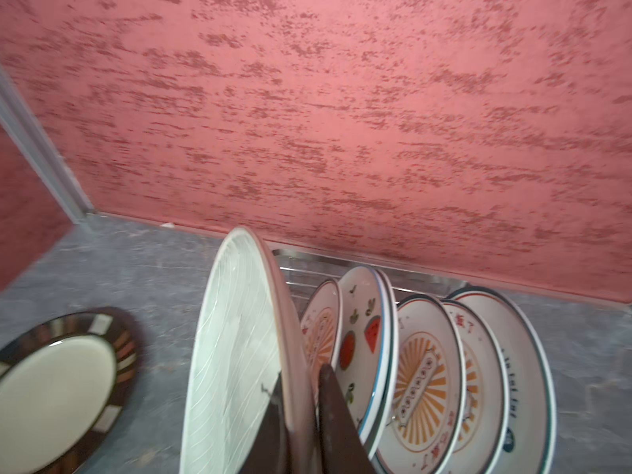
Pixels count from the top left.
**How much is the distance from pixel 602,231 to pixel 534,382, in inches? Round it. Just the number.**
15

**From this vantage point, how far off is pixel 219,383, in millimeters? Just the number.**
196

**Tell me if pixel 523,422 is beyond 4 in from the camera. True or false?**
true

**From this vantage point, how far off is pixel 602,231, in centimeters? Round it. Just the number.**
44

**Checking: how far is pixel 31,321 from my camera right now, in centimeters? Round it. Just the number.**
42

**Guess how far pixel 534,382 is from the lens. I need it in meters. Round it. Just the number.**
0.22

